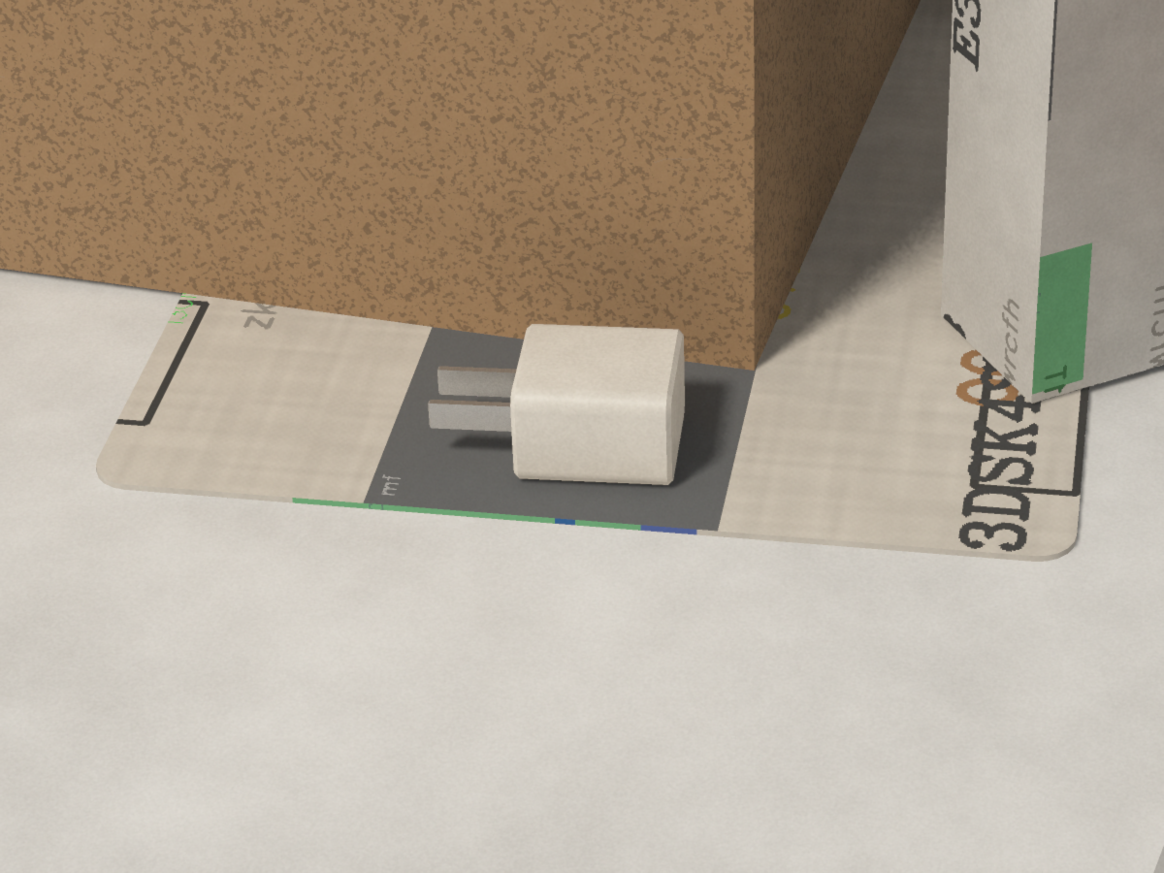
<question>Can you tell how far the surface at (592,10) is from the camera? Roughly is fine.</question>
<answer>Roughly 67 cm</answer>
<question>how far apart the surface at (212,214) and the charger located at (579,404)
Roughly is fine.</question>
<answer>Roughly 11 cm</answer>
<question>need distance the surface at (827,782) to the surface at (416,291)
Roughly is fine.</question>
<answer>Roughly 18 cm</answer>
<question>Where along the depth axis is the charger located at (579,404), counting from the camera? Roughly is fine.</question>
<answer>Roughly 66 cm</answer>
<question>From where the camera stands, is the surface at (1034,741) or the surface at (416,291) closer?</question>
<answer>The surface at (1034,741)</answer>
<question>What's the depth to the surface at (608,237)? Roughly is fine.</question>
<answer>Roughly 70 cm</answer>
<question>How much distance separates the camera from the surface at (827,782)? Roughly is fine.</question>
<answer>Roughly 60 cm</answer>
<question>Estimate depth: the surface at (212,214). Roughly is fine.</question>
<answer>Roughly 73 cm</answer>
